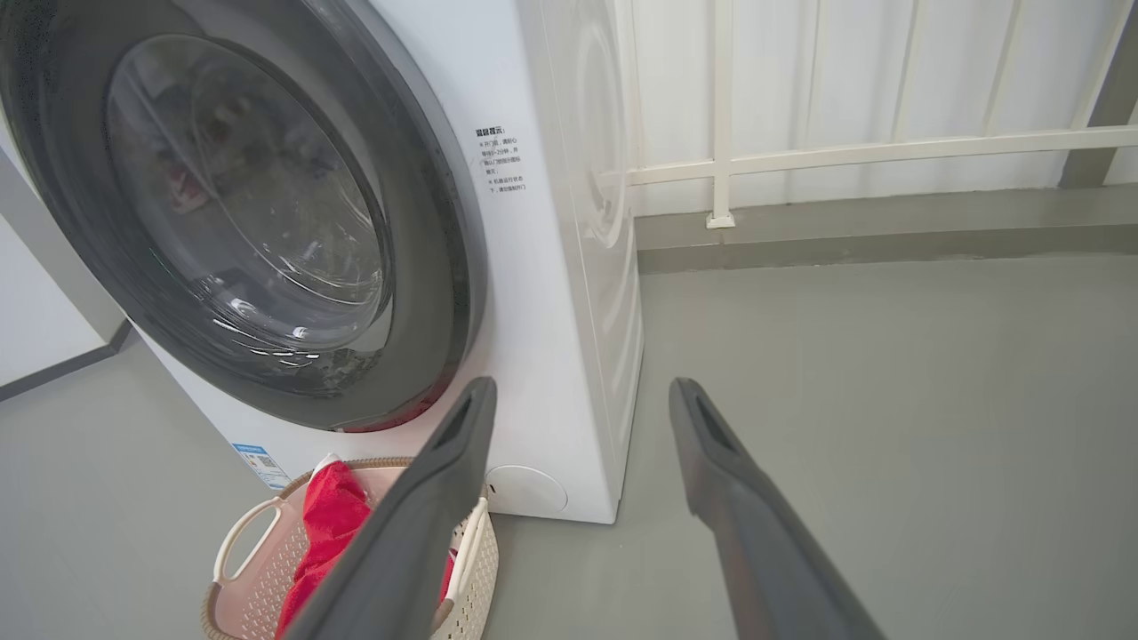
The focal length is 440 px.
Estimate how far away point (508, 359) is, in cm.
40.3
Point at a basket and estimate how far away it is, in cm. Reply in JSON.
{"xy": [243, 603], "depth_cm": 43.9}
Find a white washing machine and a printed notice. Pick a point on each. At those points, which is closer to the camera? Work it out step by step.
White washing machine: pixel (325, 167), depth: about 36.1 cm
Printed notice: pixel (500, 149), depth: about 30.1 cm
Comparison: 30.1 < 36.1
Closer to the camera: printed notice
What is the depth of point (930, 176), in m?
0.976
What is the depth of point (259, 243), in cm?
43.3
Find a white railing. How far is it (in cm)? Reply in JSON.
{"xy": [867, 152], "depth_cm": 92.2}
